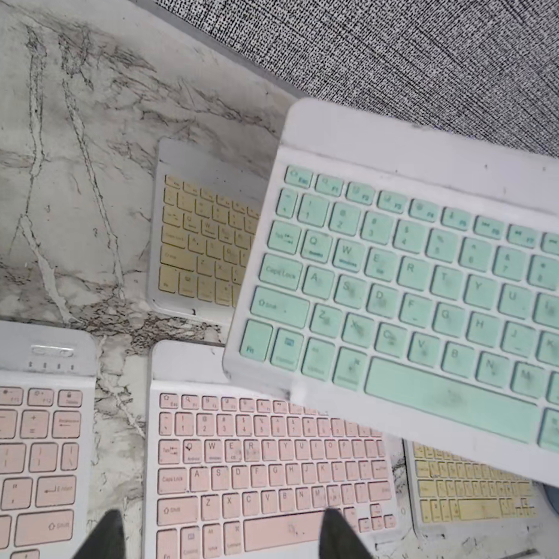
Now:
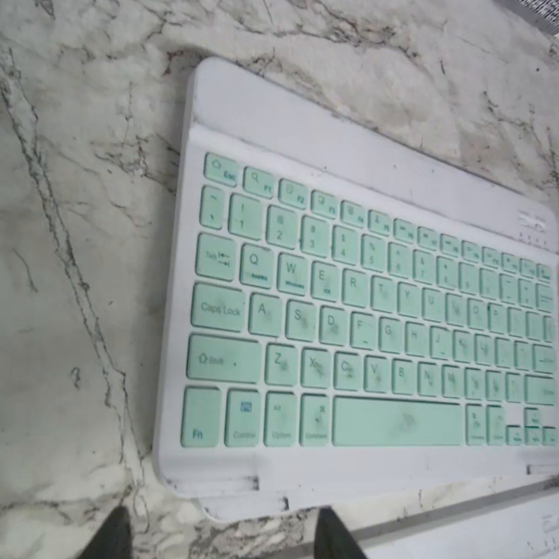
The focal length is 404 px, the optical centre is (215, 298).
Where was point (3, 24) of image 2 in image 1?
[72, 89]
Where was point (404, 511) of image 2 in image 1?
hidden
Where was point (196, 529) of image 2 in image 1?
[148, 314]
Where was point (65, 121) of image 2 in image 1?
[95, 130]
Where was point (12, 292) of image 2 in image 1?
[69, 191]
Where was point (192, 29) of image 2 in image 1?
[154, 103]
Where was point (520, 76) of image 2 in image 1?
hidden
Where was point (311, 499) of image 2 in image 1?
[209, 320]
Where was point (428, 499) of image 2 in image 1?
hidden
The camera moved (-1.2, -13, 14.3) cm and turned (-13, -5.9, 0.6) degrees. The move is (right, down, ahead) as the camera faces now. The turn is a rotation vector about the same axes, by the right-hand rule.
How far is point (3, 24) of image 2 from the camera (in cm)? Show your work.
Match in image 1: (72, 89)
Lens distortion: small, but non-square pixels can throw off triangulation
Depth ≈ 13.1 cm
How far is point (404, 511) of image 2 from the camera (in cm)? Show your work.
Match in image 1: hidden, so can't triangulate
Depth ≈ 18.8 cm
